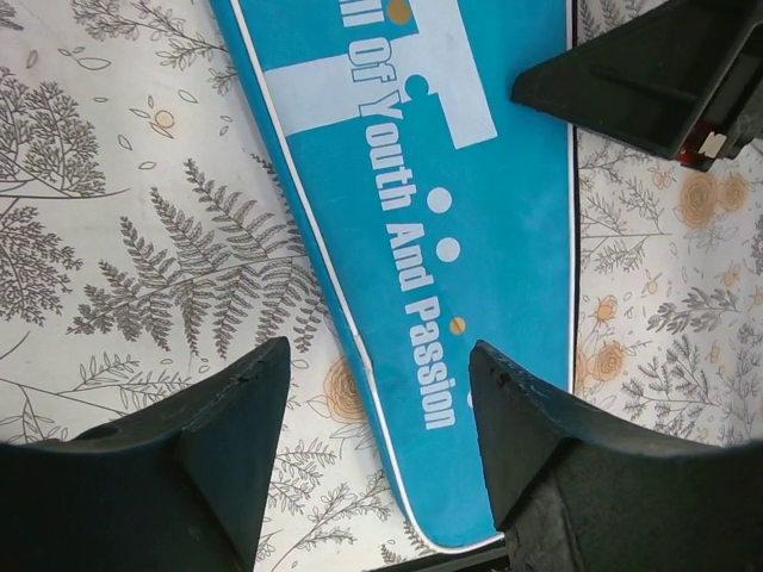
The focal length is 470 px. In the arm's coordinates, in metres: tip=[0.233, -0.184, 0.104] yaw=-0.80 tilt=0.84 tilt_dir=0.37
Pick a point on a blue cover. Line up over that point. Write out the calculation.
Blue cover: at (427, 190)
Spot straight below the gripper: (304, 309)
Offset right in the picture ~ 0.051 m
Offset up in the picture ~ 0.058 m
Picture right, in the arm's axes = (cos(yaw), sin(yaw)) = (cos(-0.80), sin(-0.80)) = (0.697, -0.717)
Picture up, in the arm's axes = (-sin(yaw), cos(yaw)) = (0.717, 0.697)
Move = offset right * picture right + offset up * picture up = 0.051 * (0.697, -0.717) + 0.058 * (0.717, 0.697) = (0.077, 0.004) m
Goal = tip + move = (0.233, -0.184) + (0.077, 0.004) = (0.310, -0.180) m
Length of the move = sqrt(0.077**2 + 0.004**2) = 0.077 m
Lined up to begin with (within 0.02 m)? 0.077 >= 0.02, so no
